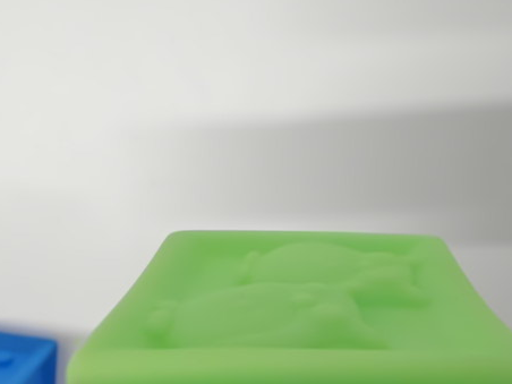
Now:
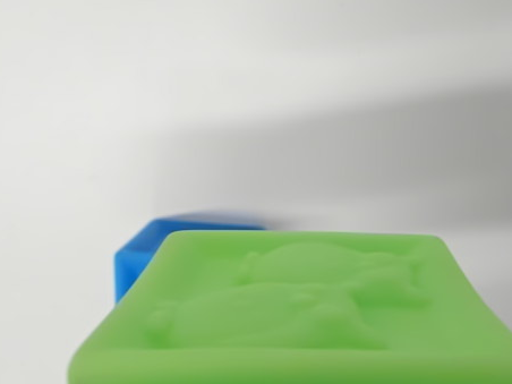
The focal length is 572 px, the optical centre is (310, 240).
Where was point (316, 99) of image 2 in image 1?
[110, 228]
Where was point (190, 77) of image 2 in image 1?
out of view
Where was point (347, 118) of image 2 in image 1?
[141, 249]
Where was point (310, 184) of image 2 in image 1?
[105, 307]
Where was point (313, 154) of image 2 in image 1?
[107, 280]
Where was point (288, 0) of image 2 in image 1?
[81, 133]
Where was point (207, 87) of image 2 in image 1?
out of view
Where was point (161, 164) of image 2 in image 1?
out of view
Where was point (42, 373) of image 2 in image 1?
out of view
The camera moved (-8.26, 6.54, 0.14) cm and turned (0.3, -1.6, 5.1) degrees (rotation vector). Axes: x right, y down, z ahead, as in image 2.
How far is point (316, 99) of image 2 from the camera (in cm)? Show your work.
Same point in image 1: (110, 228)
Lens distortion: small
Without the rotation = (110, 228) rotated by (-0.3, 1.6, -5.1) degrees = (128, 248)
Shift in x = 128 - 316 = -188 px
Pixels from centre = 128 - 310 = -182 px
Depth = (focal length × move right - pixels from centre × move ahead) / shift = (572 × (-8.26) - (-182) × 0.14) / (-188) = (-4724.72 - (-25.48)) / (-188) = -4699.24 / (-188) = 25.0 cm
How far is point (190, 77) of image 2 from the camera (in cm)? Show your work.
Same point in image 1: out of view, so can't triangulate
Depth by eye ≈ 25.0 cm
